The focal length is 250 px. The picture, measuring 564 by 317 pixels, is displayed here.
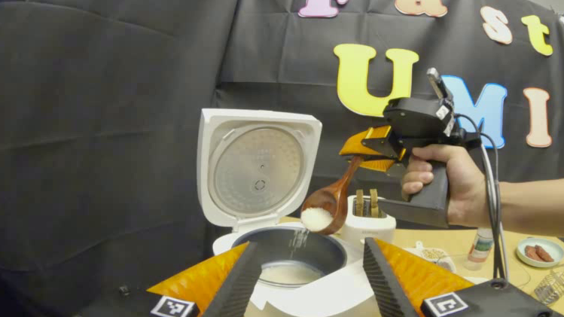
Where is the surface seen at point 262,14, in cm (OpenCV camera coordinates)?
(-11.4, -77.5, 95.8)

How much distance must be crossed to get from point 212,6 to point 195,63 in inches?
13.29

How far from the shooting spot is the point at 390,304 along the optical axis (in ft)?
0.262

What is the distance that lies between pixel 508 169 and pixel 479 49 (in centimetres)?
62.6

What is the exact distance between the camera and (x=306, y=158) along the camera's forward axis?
52.6cm

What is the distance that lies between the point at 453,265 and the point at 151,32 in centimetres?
129.2

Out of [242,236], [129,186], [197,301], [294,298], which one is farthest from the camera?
[129,186]

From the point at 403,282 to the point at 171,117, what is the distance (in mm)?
902

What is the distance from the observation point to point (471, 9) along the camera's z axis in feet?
2.105

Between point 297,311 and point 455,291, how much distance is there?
0.233 meters

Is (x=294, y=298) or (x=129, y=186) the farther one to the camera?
(x=129, y=186)

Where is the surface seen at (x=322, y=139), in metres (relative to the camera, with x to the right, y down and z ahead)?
(0.161, -0.084, 0.942)

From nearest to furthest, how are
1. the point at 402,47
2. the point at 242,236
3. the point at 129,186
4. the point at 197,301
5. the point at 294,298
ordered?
1. the point at 197,301
2. the point at 294,298
3. the point at 242,236
4. the point at 129,186
5. the point at 402,47

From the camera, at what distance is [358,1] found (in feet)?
2.756

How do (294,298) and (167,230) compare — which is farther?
(167,230)

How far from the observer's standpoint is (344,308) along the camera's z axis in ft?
0.777

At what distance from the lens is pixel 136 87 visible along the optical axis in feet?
2.187

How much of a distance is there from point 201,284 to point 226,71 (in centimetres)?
106.0

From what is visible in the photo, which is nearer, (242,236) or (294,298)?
(294,298)

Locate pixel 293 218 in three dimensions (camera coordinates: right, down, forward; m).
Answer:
(0.041, 0.274, 0.931)

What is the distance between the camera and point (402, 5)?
2.541ft

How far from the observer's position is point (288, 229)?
0.516 meters

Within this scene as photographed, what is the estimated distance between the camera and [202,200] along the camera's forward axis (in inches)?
15.95
